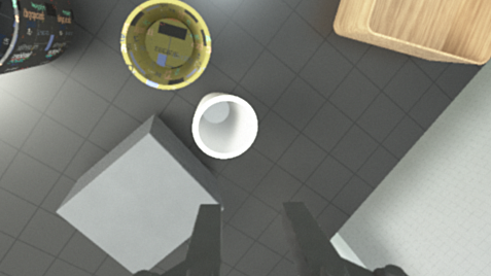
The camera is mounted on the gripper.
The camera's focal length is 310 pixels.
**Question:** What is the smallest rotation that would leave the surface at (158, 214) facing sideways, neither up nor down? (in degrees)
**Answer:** 90 degrees.

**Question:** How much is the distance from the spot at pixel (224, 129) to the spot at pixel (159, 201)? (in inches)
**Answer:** 4.1 inches.

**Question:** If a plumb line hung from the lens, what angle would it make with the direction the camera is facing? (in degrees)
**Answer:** 22 degrees.

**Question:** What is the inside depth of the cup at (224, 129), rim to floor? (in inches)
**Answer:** 2.9 inches.

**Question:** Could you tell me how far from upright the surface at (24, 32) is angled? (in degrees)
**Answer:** 0 degrees.

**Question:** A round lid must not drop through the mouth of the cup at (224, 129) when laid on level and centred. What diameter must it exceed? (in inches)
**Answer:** 2.0 inches.

